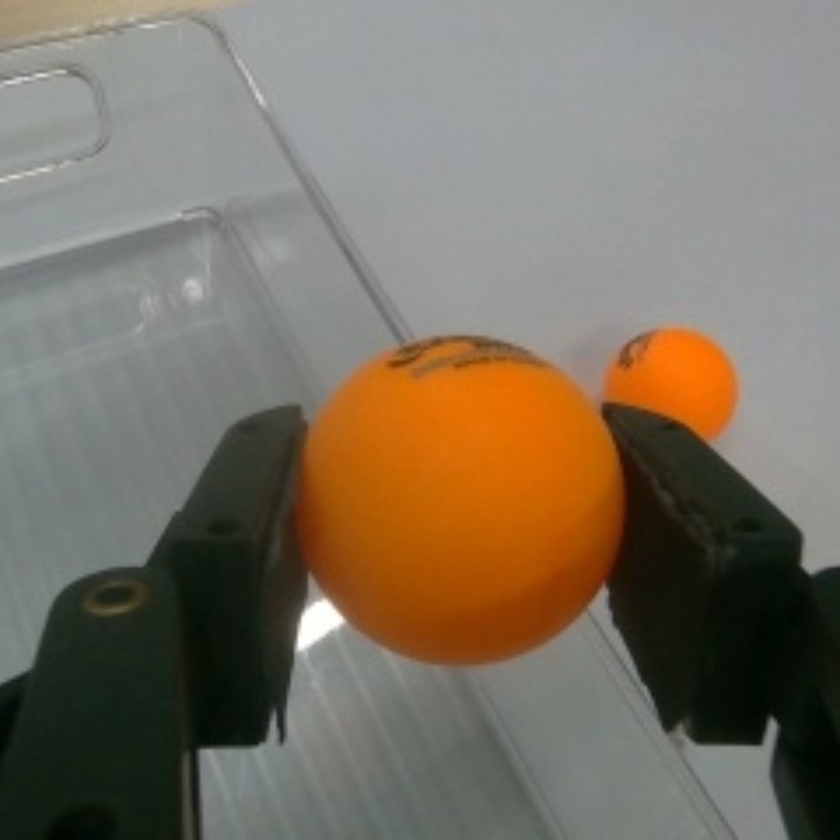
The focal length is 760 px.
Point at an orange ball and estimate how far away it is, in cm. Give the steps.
Location: (670, 376)
Opposite edges: (621, 354), (735, 399)
Size in the image = √((735 - 621)² + (399 - 354)²) = 123 px
True size ≈ 3.6 cm
Distance from the camera = focal length · true size / size in the image = 760 · 3.6 / 123 = 22.2 cm
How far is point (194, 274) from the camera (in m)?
0.261
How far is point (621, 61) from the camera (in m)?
0.350
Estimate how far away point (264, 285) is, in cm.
26.3
